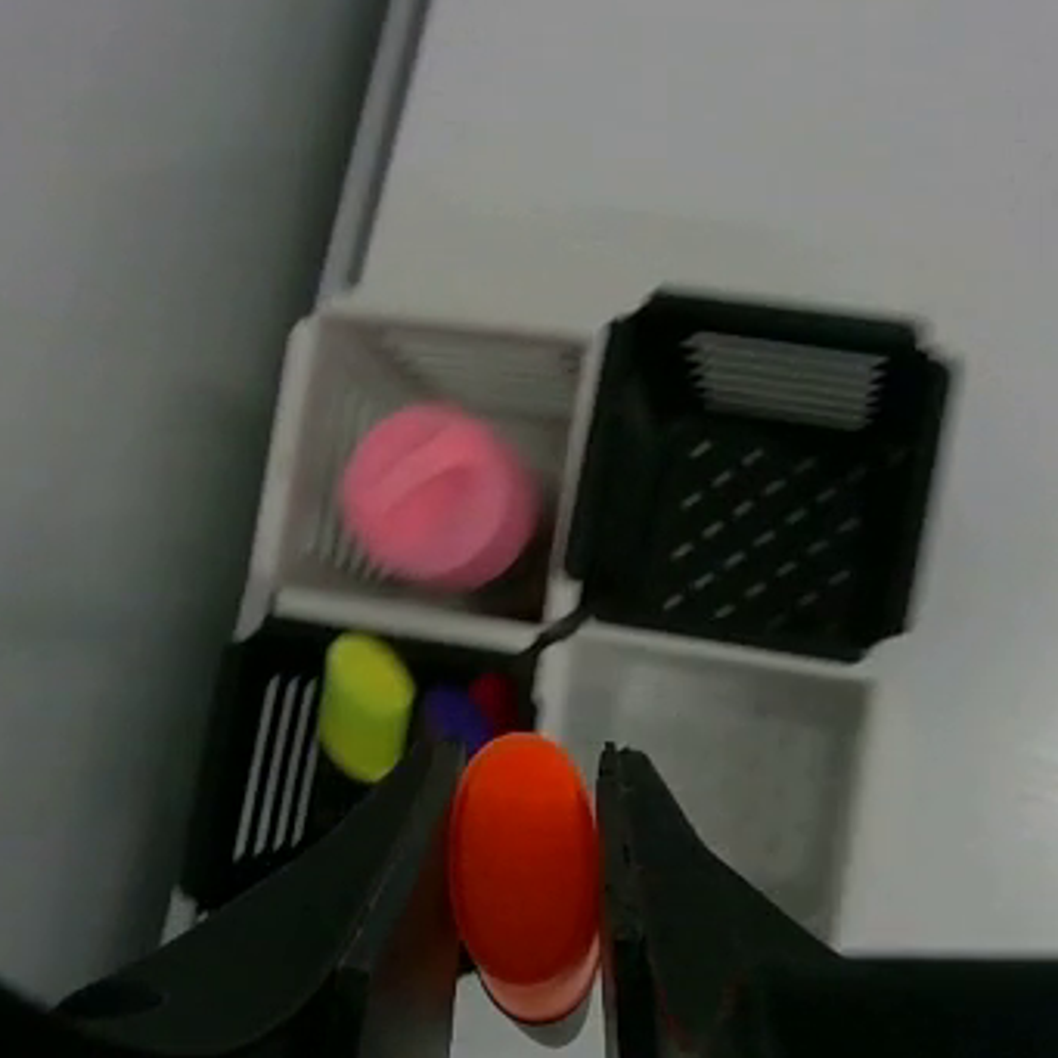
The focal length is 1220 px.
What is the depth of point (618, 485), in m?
0.327
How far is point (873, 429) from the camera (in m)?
0.371
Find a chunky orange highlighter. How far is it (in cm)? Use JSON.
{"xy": [522, 820], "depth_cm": 11.5}
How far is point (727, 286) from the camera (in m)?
0.409
